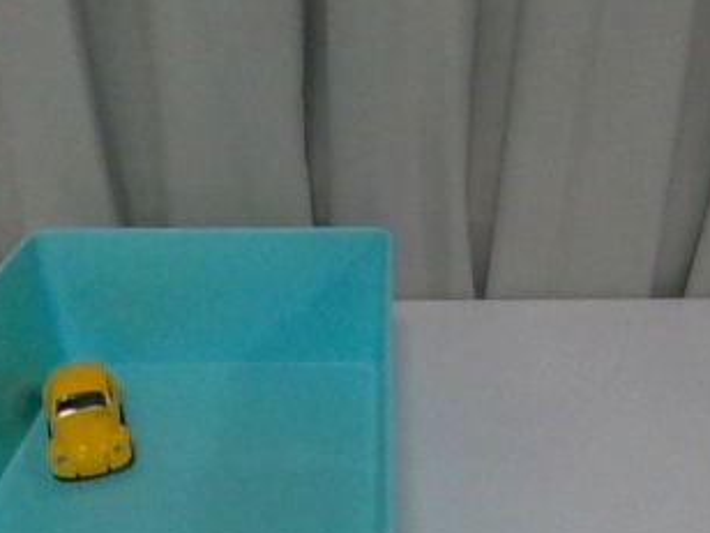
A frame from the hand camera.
Is the spot at [65, 356] farther from the camera than the spot at [65, 379], or is it the other way around?
Answer:
The spot at [65, 356]
What's the distance from my viewpoint to the car at [86, 423]?
Answer:
516 mm
How much distance separates the camera from the spot at [298, 14]?
Answer:
633 mm
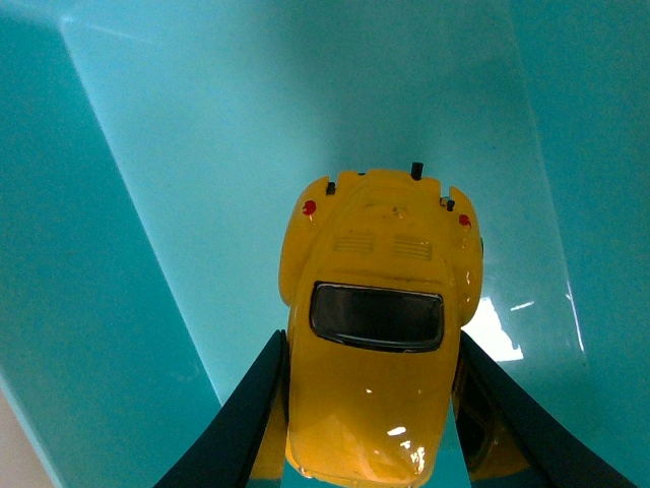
What's the distance from my viewpoint to the yellow beetle toy at [378, 337]?
Answer:
78 mm
How much distance separates the camera from the spot at [438, 196]?
Answer:
87 mm
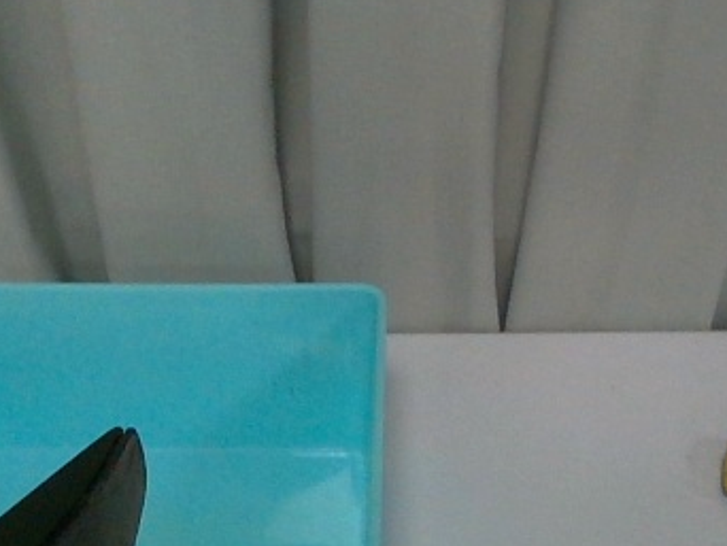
What's the distance from my viewpoint to the spot at [572, 200]?
Answer:
486 mm
How much distance separates the camera from the spot at [143, 134]?
Answer:
459 mm
